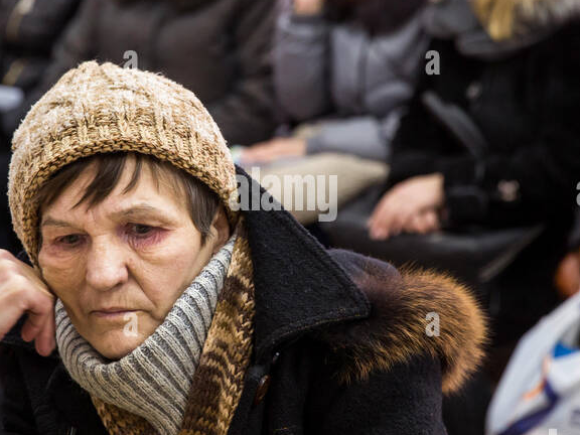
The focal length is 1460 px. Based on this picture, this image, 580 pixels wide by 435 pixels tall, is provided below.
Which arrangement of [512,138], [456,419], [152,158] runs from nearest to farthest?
[152,158]
[456,419]
[512,138]

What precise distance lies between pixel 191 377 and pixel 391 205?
7.26ft

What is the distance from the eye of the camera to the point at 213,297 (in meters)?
1.51

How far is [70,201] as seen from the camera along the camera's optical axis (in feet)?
4.78

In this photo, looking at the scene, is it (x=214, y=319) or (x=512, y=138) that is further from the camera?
(x=512, y=138)

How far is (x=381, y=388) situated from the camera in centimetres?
148

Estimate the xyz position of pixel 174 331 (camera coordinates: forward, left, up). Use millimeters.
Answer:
(1479, 117, -116)

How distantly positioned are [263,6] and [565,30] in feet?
3.32

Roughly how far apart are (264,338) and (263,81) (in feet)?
9.18

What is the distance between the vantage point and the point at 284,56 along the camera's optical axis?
4110mm

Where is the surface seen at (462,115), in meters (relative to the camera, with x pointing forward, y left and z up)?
(3.73, -0.44, 0.26)

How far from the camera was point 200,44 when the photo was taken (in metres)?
4.17

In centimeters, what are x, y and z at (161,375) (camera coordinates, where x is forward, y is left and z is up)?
(148, 13, -16)

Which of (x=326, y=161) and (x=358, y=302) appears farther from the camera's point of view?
(x=326, y=161)

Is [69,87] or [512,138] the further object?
[512,138]

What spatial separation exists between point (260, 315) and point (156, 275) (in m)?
0.11

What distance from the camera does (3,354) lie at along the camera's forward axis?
63.4 inches

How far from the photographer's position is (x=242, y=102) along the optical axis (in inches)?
165

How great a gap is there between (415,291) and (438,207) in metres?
2.14

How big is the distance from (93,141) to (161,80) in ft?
0.41

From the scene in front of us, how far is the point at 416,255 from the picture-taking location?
355cm

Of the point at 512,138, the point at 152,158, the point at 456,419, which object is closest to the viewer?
the point at 152,158

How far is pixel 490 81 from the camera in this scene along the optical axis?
3.71 m
